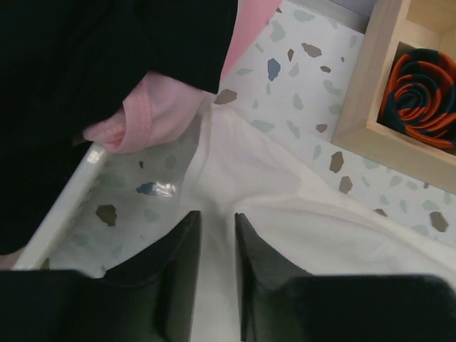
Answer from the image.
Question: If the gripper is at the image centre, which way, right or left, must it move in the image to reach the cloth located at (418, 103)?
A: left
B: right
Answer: B: right

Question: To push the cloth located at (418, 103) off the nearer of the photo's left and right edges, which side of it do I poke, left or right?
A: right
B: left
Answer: B: left

